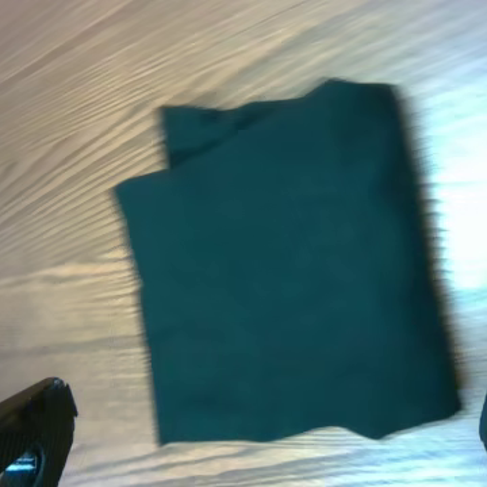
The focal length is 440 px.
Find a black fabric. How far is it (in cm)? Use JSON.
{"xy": [295, 319], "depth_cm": 24.5}
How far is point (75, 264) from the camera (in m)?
0.404
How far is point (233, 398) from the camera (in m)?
0.264
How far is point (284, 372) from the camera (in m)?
0.250
